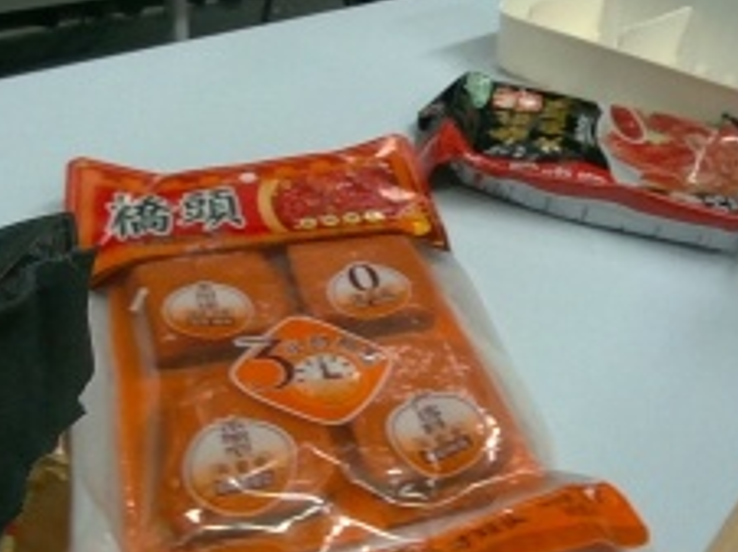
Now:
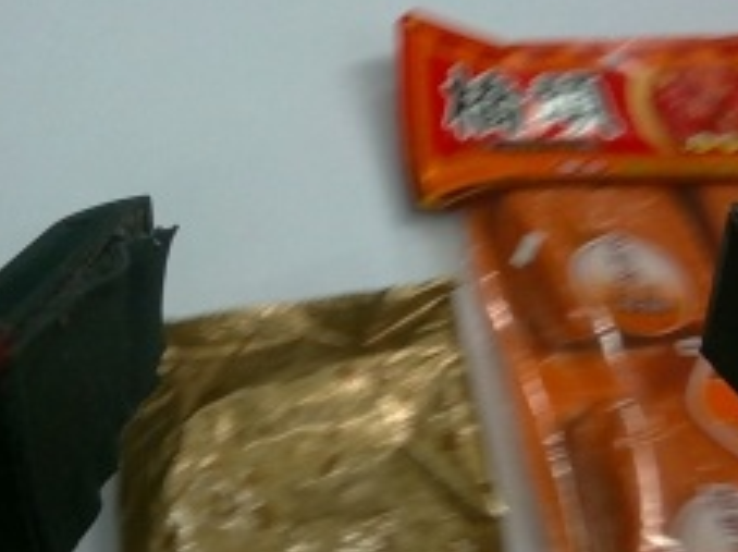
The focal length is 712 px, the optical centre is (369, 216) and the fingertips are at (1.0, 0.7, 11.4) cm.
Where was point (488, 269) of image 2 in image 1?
[117, 322]
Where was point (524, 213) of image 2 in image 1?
[140, 278]
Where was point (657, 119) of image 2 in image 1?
[277, 211]
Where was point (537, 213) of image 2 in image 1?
[148, 277]
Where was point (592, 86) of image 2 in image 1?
[229, 195]
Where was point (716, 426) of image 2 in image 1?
[250, 385]
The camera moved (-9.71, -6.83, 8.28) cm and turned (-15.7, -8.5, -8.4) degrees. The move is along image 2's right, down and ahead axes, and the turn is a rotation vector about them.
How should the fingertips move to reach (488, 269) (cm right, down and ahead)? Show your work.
In image 1: (117, 322)
Lens distortion: small
With the camera's turn undone = (117, 322) rotated by (15.7, 8.5, 8.4) degrees = (232, 97)
Shift in x = 232 - 488 = -256 px
Pixels from centre = 232 - 369 = -137 px
Depth = (focal length * move right - pixels from centre * move ahead) / shift = (712 * (-9.71) - (-137) * 8.28) / (-256) = (-6913.52 - (-1134.36)) / (-256) = -5779.16 / (-256) = 22.6 cm
Right of the camera = (x - centre x) * depth / focal length = (488 - 369) * 22.6 / 712 = 3.8 cm
Down from the camera = (y - centre y) * depth / focal length = (269 - 216) * 22.6 / 712 = 1.7 cm
From the fingertips = (right, down, depth) - fingertips = (3.8, 1.7, 22.6) - (1.0, 0.7, 11.4) = (2.8, 1.0, 11.2) cm
Between the fingers? no
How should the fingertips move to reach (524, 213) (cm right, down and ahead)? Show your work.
In image 1: (140, 278)
Lens distortion: small
With the camera's turn undone = (140, 278) rotated by (15.7, 8.5, 8.4) degrees = (257, 57)
Shift in x = 257 - 524 = -267 px
Pixels from centre = 257 - 369 = -112 px
Depth = (focal length * move right - pixels from centre * move ahead) / shift = (712 * (-9.71) - (-112) * 8.28) / (-267) = (-6913.52 - (-927.36)) / (-267) = -5986.16 / (-267) = 22.4 cm
Right of the camera = (x - centre x) * depth / focal length = (524 - 369) * 22.4 / 712 = 4.9 cm
Down from the camera = (y - centre y) * depth / focal length = (213 - 216) * 22.4 / 712 = -0.1 cm
From the fingertips = (right, down, depth) - fingertips = (4.9, -0.1, 22.4) - (1.0, 0.7, 11.4) = (3.9, -0.8, 11.0) cm
Between the fingers? no
